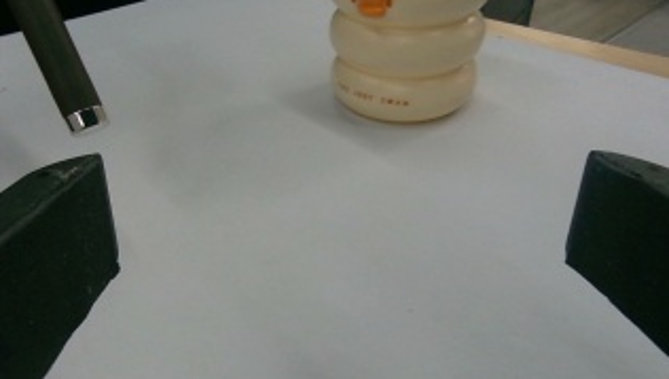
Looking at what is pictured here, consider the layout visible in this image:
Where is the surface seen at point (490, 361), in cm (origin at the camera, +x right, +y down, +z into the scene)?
(5.8, 6.4, 17.6)

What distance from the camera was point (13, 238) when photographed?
0.194ft

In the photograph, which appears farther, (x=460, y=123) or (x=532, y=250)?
(x=460, y=123)

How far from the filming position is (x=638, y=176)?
0.264 ft

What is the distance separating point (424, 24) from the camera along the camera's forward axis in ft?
0.88

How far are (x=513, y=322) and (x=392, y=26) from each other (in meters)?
0.17

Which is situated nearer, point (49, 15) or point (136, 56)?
point (49, 15)

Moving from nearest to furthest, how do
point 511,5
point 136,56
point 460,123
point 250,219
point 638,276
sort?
point 638,276 < point 250,219 < point 460,123 < point 136,56 < point 511,5

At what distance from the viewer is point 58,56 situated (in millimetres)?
197

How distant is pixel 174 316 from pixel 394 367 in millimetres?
93

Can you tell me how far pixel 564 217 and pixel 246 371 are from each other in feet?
0.56

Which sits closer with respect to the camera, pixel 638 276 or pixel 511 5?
pixel 638 276

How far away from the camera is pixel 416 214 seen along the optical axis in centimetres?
24.1

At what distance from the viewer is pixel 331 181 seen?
264 millimetres

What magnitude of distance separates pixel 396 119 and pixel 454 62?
0.164ft

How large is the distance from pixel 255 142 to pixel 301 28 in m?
0.22

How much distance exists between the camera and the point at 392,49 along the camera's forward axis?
275mm

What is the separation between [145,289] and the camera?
204mm

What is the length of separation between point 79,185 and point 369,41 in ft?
0.76

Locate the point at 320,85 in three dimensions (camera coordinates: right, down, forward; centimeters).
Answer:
(-1.1, -8.2, 36.1)

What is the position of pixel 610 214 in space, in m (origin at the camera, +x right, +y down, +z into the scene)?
(0.049, 0.004, 0.085)

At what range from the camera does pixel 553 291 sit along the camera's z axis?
202 mm

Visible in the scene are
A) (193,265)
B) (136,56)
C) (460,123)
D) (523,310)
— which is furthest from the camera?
(136,56)
